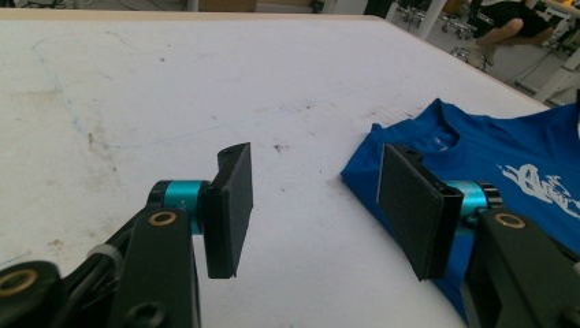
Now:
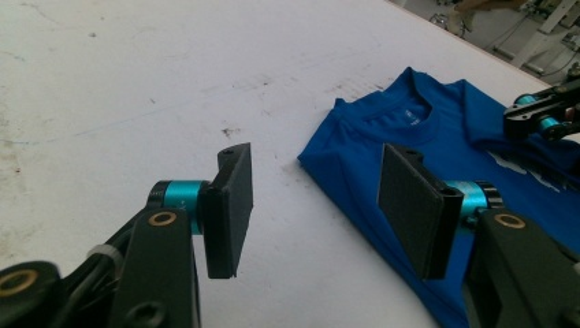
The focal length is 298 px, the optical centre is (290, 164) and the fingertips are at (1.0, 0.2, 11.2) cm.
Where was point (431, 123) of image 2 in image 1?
[459, 150]
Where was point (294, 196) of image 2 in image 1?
[338, 206]
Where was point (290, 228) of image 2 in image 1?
[335, 234]
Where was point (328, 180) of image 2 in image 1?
[368, 194]
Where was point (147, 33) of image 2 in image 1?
[206, 59]
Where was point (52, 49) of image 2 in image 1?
[132, 71]
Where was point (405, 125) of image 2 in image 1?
[435, 150]
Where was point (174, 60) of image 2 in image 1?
[230, 83]
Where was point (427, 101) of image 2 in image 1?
[455, 130]
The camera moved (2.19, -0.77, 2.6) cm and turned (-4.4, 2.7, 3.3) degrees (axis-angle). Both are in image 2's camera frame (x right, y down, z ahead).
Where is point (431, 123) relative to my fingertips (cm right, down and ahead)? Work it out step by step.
Same point in image 1: (459, 150)
Lens distortion: small
Without the rotation = (459, 150) rotated by (4.4, -2.7, -3.3) degrees = (440, 118)
Disparity in x = 440 - 431 = 9 px, too small to triangulate
Depth by eye ≈ 26.6 cm
Right of the camera = (x - centre x) · depth / focal length = (431 - 290) · 26.6 / 298 = 12.6 cm
Down from the camera = (y - centre y) · depth / focal length = (123 - 164) · 26.6 / 298 = -3.7 cm
From the fingertips = (right, down, depth) - fingertips = (12.6, -3.7, 26.6) - (1.0, 0.2, 11.2) = (11.6, -3.9, 15.4) cm
Between the fingers? no
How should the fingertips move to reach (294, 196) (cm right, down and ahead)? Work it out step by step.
Same point in image 1: (338, 206)
Lens distortion: small
Without the rotation = (338, 206) rotated by (4.4, -2.7, -3.3) degrees = (325, 180)
Disparity in x = 325 - 294 = 31 px
Pixels from centre = 325 - 290 = 35 px
Depth = (focal length · move right - pixels from centre · move ahead) / disparity = (298 · 2.19 - 35 · 2.6) / 31 = (652.62 - 91) / 31 = 561.62 / 31 = 18.1 cm
Right of the camera = (x - centre x) · depth / focal length = (294 - 290) · 18.1 / 298 = 0.2 cm
Down from the camera = (y - centre y) · depth / focal length = (196 - 164) · 18.1 / 298 = 1.9 cm
From the fingertips = (right, down, depth) - fingertips = (0.2, 1.9, 18.1) - (1.0, 0.2, 11.2) = (-0.8, 1.7, 6.9) cm
Between the fingers? no
